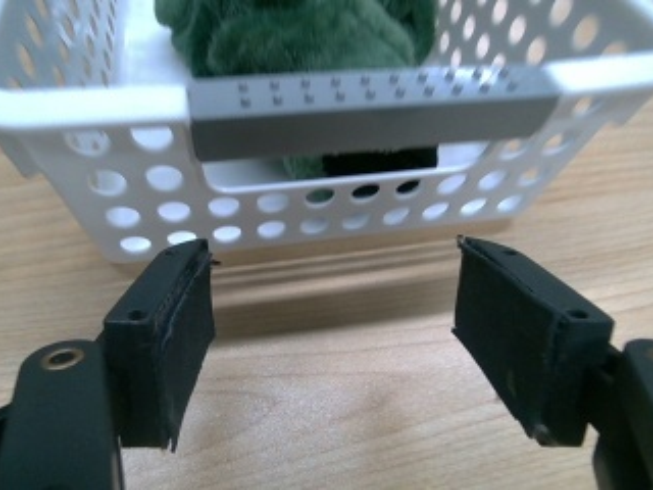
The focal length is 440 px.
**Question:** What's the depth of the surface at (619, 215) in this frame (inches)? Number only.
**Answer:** 7

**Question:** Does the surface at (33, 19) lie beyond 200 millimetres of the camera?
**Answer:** Nope.

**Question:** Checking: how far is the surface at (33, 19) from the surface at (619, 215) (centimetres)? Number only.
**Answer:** 22

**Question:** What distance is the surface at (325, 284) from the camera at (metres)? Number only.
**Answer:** 0.15

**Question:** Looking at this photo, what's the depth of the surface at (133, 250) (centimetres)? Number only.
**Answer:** 14

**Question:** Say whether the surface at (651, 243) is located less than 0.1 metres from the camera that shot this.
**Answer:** Nope.

